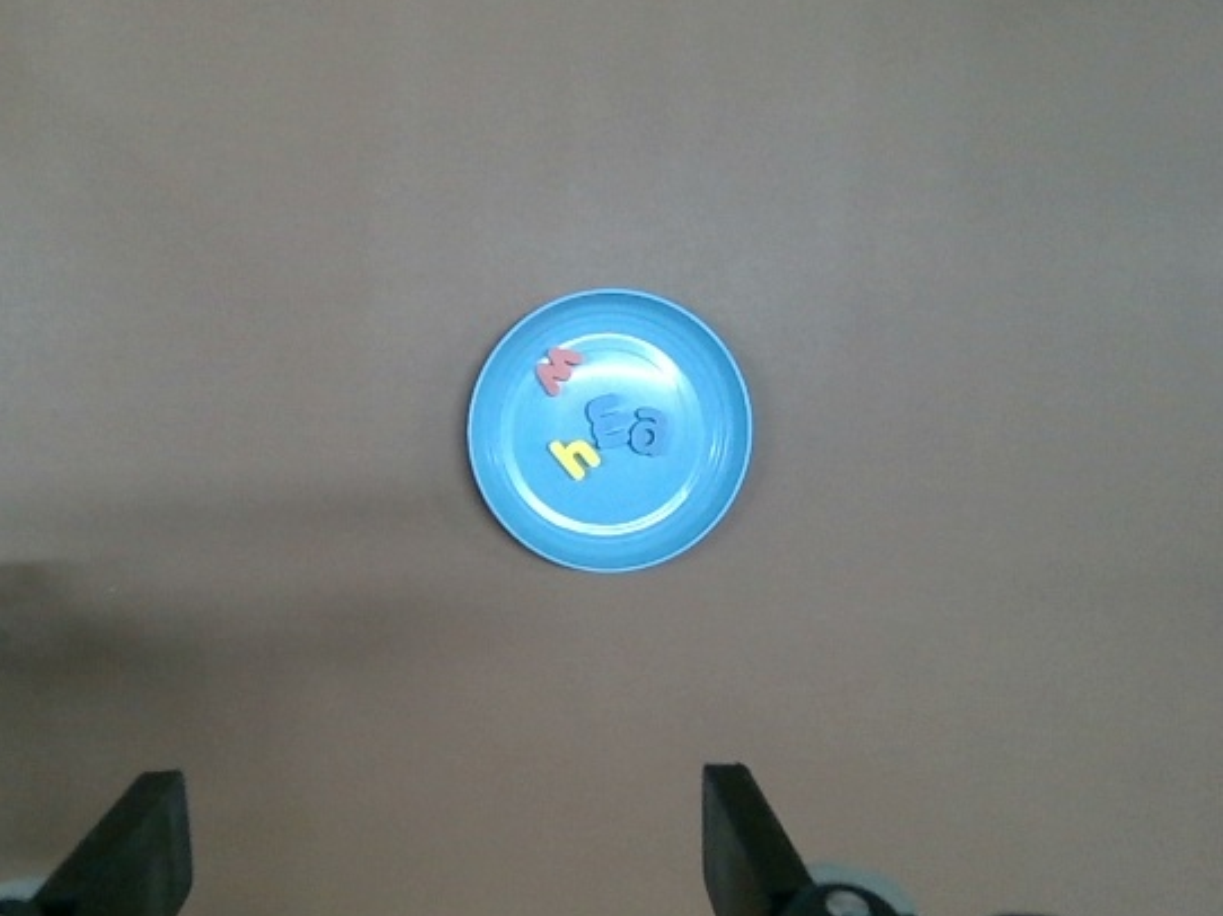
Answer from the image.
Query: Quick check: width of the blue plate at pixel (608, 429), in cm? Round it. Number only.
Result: 20
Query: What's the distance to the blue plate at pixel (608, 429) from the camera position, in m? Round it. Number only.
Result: 0.63
